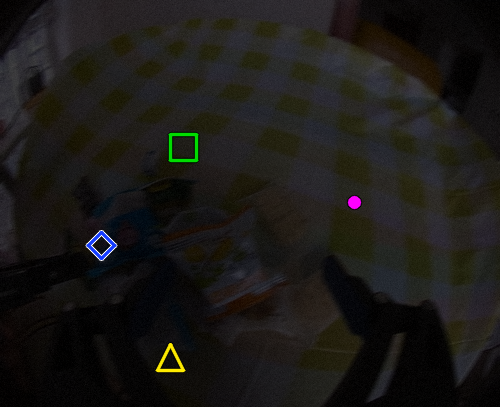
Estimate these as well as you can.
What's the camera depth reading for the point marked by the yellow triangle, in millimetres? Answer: approximately 106 millimeters
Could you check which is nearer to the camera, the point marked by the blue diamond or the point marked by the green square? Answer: the point marked by the blue diamond
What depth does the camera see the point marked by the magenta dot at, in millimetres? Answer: approximately 206 millimeters
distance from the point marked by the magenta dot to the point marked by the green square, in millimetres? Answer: approximately 227 millimeters
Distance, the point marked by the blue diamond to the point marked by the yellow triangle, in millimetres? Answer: approximately 102 millimeters
